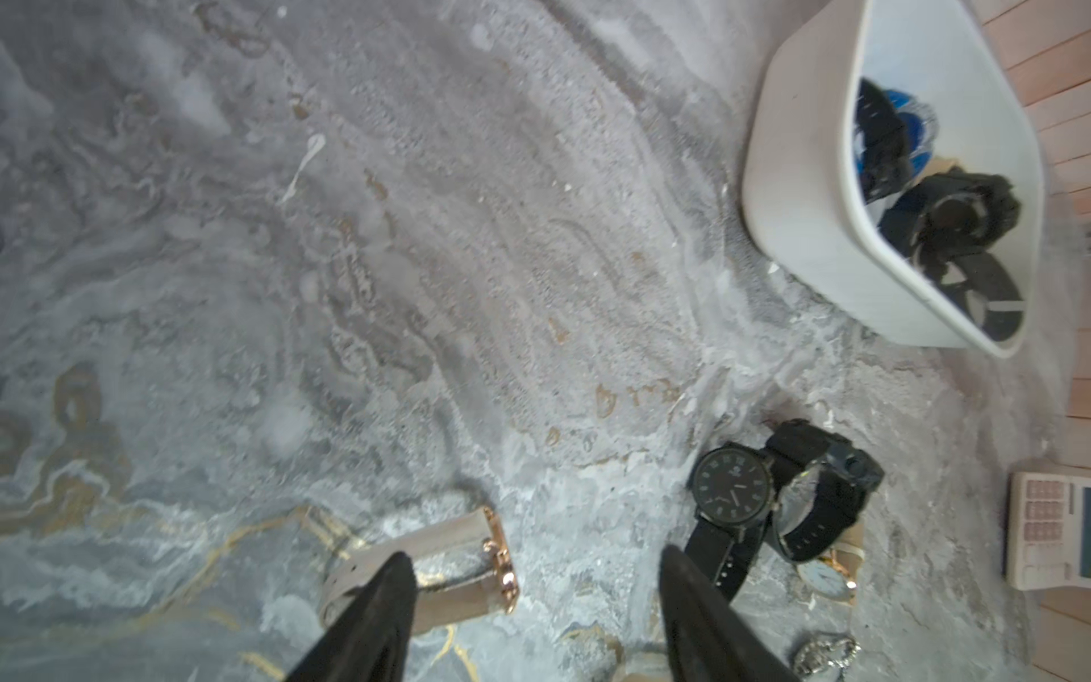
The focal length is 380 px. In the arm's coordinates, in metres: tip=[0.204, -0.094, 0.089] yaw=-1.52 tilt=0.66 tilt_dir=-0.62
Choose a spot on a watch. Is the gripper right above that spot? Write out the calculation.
Watch: pixel (835, 467)
Where the gripper would land: (458, 479)
Gap right in the image ≈ 0.198 m
Gap up in the image ≈ -0.007 m (measured in the arm's xy plane; from this camera angle, the point appears above the landing spot)
Image right, in the arm's axes = (cos(yaw), sin(yaw)) = (cos(-1.52), sin(-1.52)) = (0.051, -0.999)
Image up, in the arm's axes = (-sin(yaw), cos(yaw)) = (0.999, 0.051)
Move = gap right * image right + gap up * image up = 0.198 * (0.051, -0.999) + (-0.007) * (0.999, 0.051) = (0.003, -0.198) m
New position = tip + move = (0.204, -0.094) + (0.003, -0.198) = (0.207, -0.292) m
Distance to move = sqrt(0.003^2 + (-0.198)^2) = 0.198 m
Lined up (within 0.02 m)? 0.198 >= 0.02, so no
